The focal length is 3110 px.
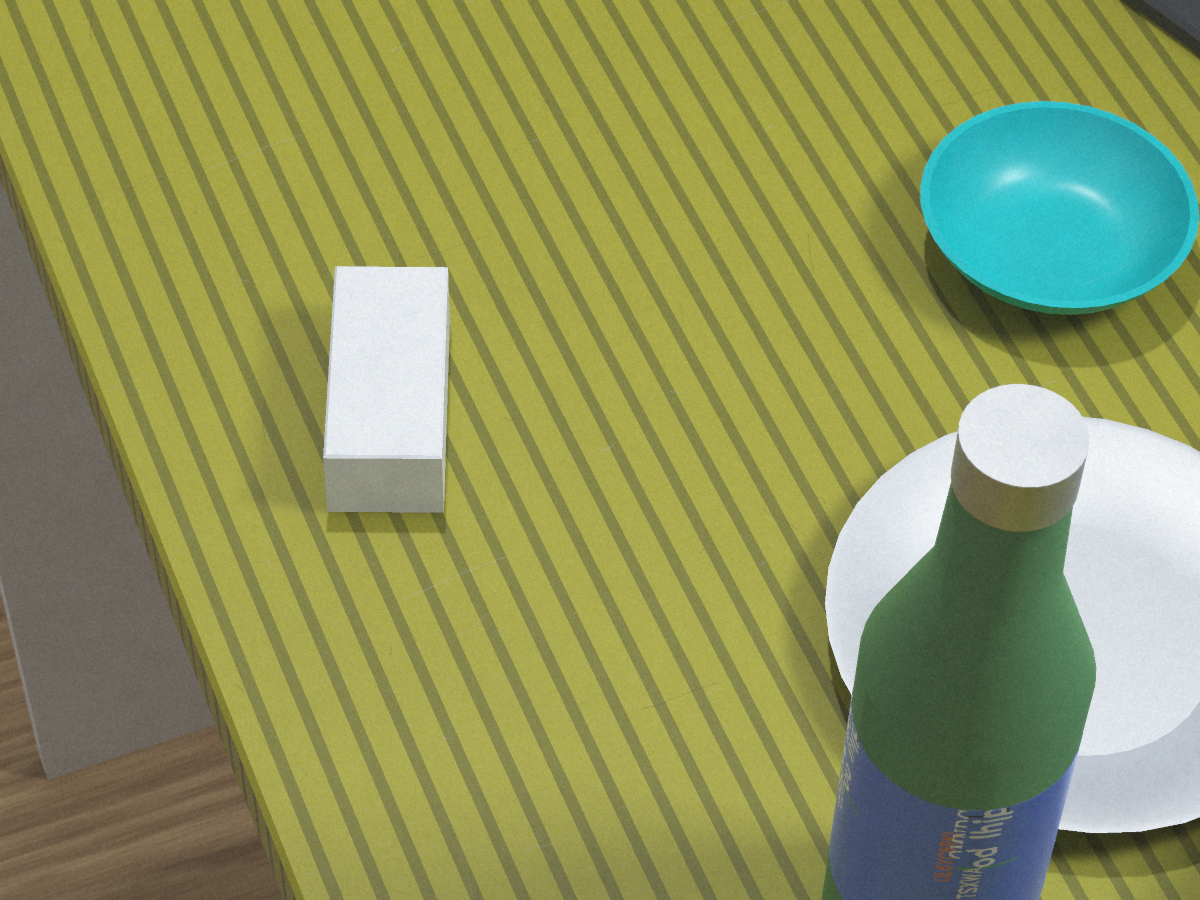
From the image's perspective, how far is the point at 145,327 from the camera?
3.369ft

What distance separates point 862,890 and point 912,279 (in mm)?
274

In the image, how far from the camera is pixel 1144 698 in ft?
3.083

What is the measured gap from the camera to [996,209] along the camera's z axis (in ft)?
3.479

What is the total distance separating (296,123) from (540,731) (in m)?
0.265

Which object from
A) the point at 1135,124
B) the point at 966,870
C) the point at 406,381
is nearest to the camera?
the point at 966,870

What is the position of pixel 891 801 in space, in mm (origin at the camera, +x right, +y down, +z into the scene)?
(75, 90, 796)

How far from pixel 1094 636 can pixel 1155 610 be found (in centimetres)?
2.2

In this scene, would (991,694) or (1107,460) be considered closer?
(991,694)

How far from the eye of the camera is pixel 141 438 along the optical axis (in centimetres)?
99.8

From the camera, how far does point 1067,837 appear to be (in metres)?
0.914

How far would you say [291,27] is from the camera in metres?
1.113

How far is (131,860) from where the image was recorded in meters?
1.795

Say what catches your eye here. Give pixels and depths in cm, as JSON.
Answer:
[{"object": "bottle", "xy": [972, 677], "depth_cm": 75.4}, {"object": "bowl", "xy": [1059, 206], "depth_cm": 106.2}]

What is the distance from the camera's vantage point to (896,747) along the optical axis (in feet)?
2.552

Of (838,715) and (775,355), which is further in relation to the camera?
(775,355)

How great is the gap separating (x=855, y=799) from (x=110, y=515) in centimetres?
90.9

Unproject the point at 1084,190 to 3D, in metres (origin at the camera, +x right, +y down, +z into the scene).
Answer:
(0.166, -0.089, 1.065)
